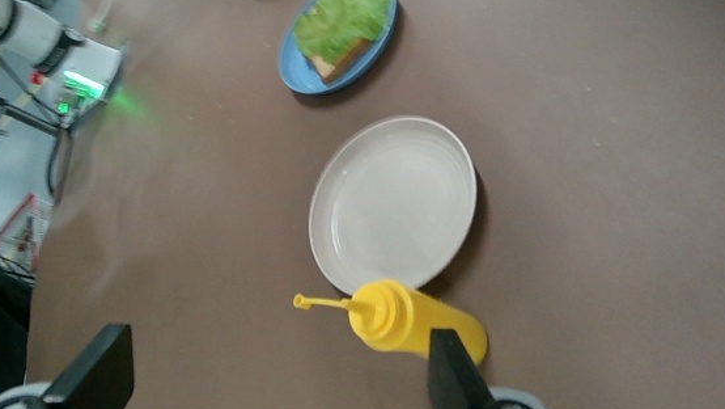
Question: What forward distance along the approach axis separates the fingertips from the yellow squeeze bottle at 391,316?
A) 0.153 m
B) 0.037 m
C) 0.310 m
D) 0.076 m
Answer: A)

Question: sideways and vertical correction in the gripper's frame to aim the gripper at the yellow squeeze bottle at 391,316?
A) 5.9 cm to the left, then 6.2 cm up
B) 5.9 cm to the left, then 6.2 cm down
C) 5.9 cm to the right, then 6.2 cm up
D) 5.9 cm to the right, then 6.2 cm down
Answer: D)

